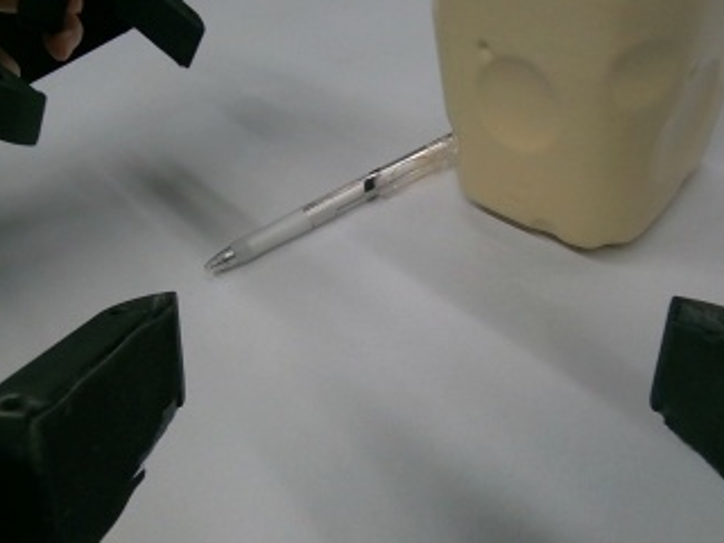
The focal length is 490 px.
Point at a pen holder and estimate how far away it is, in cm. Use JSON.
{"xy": [587, 82], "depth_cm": 13.5}
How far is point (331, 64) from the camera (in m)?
0.343
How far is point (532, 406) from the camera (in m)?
0.155
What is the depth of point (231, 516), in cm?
15.8
